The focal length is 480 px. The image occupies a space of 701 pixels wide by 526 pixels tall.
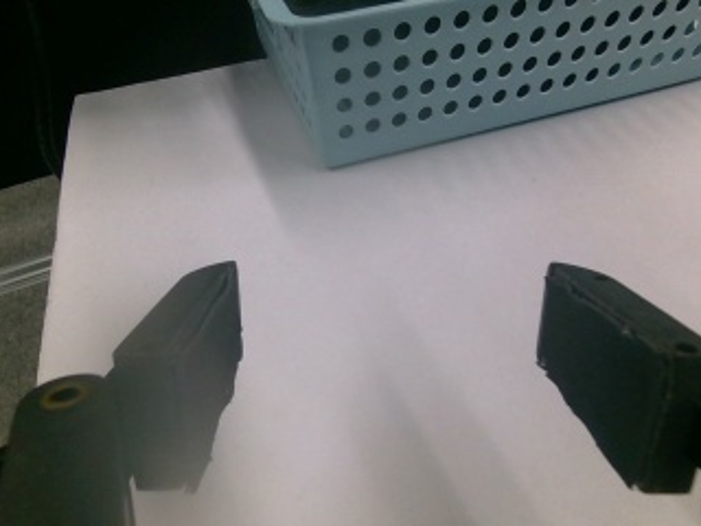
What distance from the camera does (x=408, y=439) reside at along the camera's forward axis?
0.542 ft

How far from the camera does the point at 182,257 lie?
229 millimetres

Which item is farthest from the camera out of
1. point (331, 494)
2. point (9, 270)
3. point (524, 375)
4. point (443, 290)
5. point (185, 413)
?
point (9, 270)

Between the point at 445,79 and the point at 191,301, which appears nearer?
the point at 191,301

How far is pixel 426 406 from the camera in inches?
6.81

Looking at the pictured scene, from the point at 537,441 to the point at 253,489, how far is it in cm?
9.7

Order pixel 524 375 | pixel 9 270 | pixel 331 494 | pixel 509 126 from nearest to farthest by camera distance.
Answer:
pixel 331 494 → pixel 524 375 → pixel 509 126 → pixel 9 270

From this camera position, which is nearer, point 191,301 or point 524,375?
point 191,301

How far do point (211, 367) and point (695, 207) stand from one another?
0.250 m

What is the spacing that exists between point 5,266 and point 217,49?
3.769 ft

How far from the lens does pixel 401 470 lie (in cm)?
15.8

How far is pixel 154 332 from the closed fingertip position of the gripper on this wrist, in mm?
55

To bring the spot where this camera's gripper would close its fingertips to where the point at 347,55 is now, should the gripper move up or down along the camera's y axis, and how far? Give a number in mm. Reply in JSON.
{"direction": "up", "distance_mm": 103}

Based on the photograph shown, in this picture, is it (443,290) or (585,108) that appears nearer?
(443,290)

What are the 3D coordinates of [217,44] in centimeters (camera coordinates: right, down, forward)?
(-11.4, -18.8, 40.8)

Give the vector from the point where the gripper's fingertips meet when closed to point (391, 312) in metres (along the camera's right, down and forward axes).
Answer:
(0.009, 0.014, 0.089)

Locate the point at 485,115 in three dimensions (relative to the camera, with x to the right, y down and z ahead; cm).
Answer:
(7.7, -8.4, 27.2)

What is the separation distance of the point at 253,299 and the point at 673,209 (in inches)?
8.15

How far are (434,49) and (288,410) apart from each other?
180 millimetres

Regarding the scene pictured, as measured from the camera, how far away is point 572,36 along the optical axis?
0.825ft

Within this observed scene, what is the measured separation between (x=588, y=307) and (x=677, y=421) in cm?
2.2

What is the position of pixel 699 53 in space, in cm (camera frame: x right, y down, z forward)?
(21.3, -12.8, 28.9)

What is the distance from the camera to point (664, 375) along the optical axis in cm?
6.8

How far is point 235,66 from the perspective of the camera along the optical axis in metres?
0.362

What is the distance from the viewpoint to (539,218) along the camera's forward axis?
0.769 ft

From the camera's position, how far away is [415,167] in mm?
266

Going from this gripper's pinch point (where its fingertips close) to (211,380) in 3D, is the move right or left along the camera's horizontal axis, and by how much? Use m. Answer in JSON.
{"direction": "left", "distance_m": 0.032}
